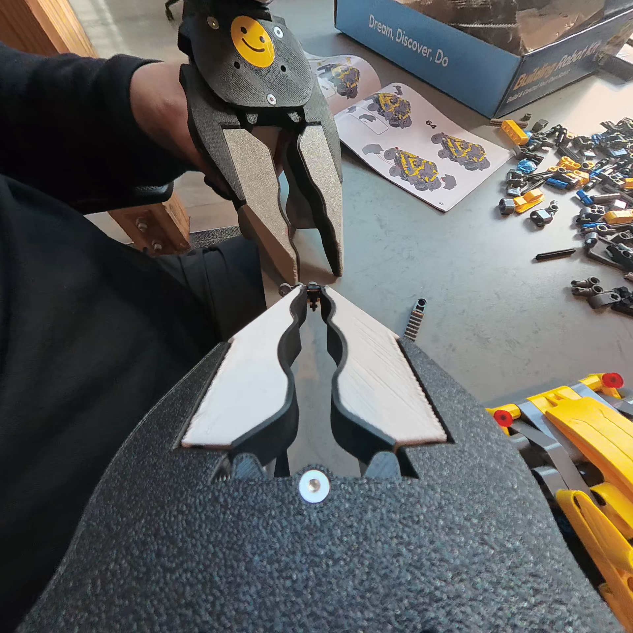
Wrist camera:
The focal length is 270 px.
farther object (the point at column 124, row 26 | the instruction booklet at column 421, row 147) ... the point at column 124, row 26
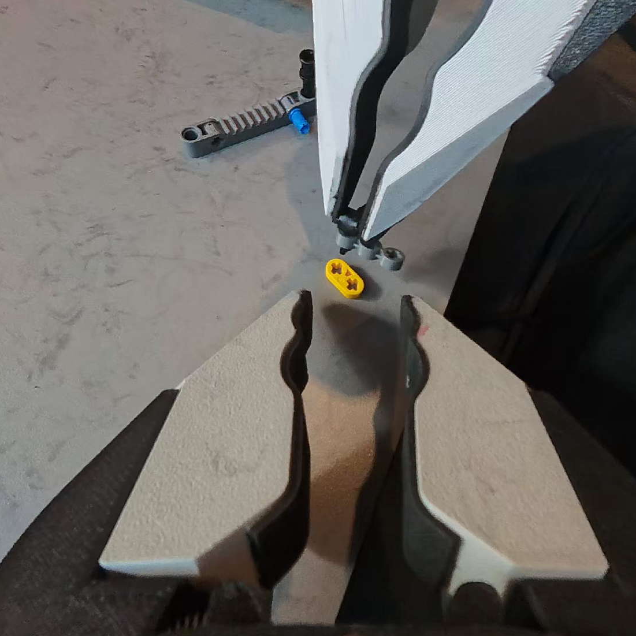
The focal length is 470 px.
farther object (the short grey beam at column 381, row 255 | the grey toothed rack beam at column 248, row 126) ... the grey toothed rack beam
